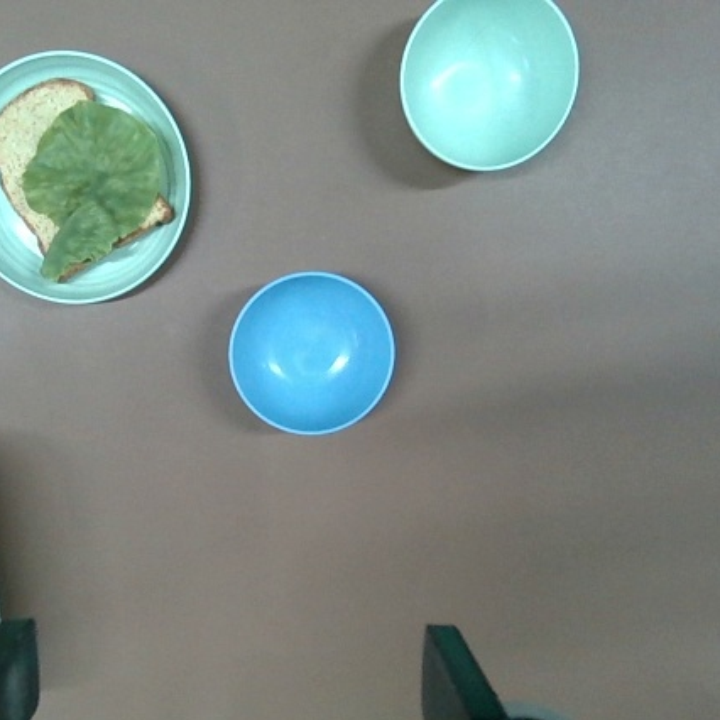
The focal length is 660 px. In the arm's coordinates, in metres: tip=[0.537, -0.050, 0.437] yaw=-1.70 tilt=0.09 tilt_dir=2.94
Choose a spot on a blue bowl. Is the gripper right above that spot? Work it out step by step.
Blue bowl: pixel (310, 338)
Going straight down, the gripper lands at: (263, 400)
Offset right in the image ~ 0.042 m
Offset up in the image ~ 0.051 m
Image right, in the arm's axes = (cos(yaw), sin(yaw)) = (cos(-1.70), sin(-1.70)) = (-0.129, -0.992)
Image up, in the arm's axes = (-sin(yaw), cos(yaw)) = (0.992, -0.129)
Move = offset right * image right + offset up * image up = 0.042 * (-0.129, -0.992) + 0.051 * (0.992, -0.129) = (0.045, -0.048) m
Target = tip + move = (0.537, -0.050) + (0.045, -0.048) = (0.582, -0.098) m
Distance to move = sqrt(0.045**2 + (-0.048)**2) = 0.066 m
Lined up (within 0.02 m)? 0.066 >= 0.02, so no
